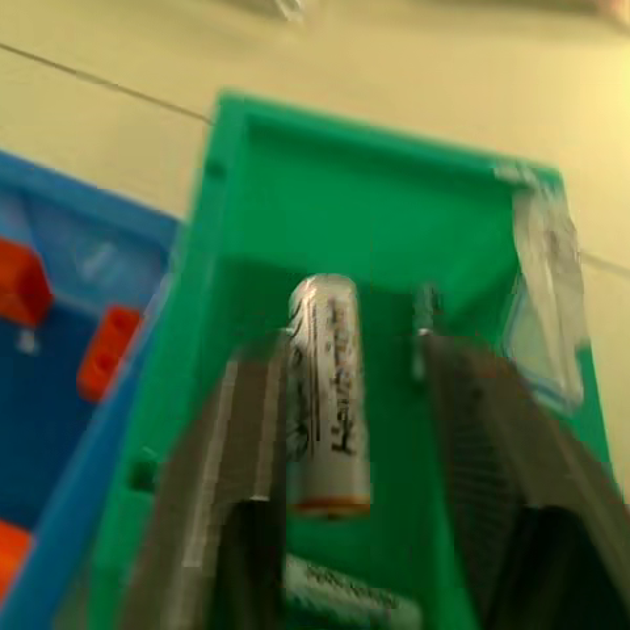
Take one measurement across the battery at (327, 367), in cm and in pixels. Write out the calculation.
True size ~ 5.1 cm
Endpoints: (327, 274), (329, 517)
Apparent size = sqrt((329 - 327)**2 + (517 - 274)**2) = 243 px
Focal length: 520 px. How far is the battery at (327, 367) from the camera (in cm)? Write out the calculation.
Distance from the camera = focal length * true size / apparent size = 520 * 5.1 / 243 = 10.9 cm
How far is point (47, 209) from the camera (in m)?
0.167
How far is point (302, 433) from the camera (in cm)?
9.7
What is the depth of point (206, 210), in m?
0.146
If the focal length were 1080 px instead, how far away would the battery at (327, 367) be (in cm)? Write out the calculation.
Distance from the camera = focal length * true size / apparent size = 1080 * 5.1 / 243 = 22.7 cm
